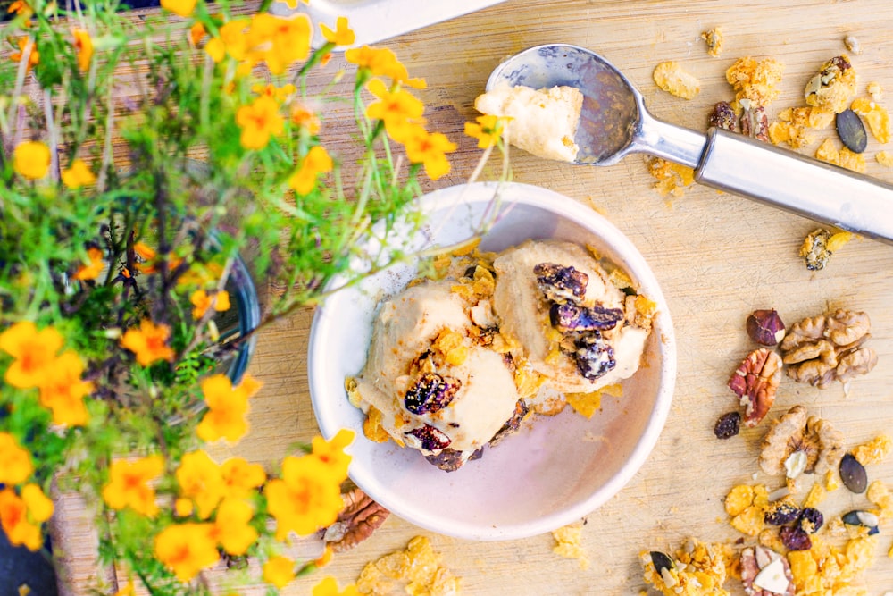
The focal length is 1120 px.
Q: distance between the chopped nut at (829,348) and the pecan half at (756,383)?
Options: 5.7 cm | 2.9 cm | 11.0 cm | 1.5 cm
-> 2.9 cm
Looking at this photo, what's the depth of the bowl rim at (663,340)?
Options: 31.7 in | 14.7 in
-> 14.7 in
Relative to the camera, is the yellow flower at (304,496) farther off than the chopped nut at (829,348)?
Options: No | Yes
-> No
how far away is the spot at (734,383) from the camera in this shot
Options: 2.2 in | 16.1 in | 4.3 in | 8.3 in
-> 16.1 in
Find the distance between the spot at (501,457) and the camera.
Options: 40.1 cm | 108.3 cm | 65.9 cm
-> 40.1 cm
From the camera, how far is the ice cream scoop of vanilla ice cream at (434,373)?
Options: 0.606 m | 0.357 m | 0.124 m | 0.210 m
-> 0.357 m
